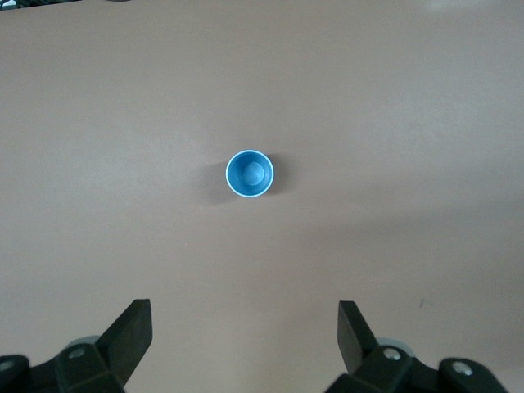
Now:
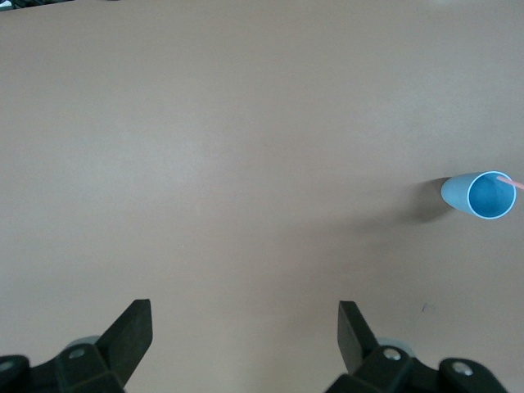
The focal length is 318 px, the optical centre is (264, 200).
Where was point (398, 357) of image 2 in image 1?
on the gripper
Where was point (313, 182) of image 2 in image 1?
[314, 181]
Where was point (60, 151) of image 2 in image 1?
[62, 150]
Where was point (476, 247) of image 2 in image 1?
[470, 245]
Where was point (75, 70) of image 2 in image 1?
[79, 69]
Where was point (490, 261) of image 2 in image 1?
[484, 258]
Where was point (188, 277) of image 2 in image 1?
[190, 276]
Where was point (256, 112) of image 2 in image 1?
[259, 113]
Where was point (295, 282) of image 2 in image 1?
[296, 279]
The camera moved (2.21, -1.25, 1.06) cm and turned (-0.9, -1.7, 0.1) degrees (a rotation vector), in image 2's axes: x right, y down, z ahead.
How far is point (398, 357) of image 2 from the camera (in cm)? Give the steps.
Same point in image 1: it moves with the camera, so can't triangulate
Estimated depth ≈ 10.2 cm
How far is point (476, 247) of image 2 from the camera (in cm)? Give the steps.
Same point in image 1: (470, 245)
Lens distortion: small
Without the rotation = (470, 245) rotated by (0.9, 1.7, -0.1) degrees = (483, 240)
Shift in x = 483 - 476 = 7 px, too small to triangulate
Estimated depth ≈ 61.5 cm
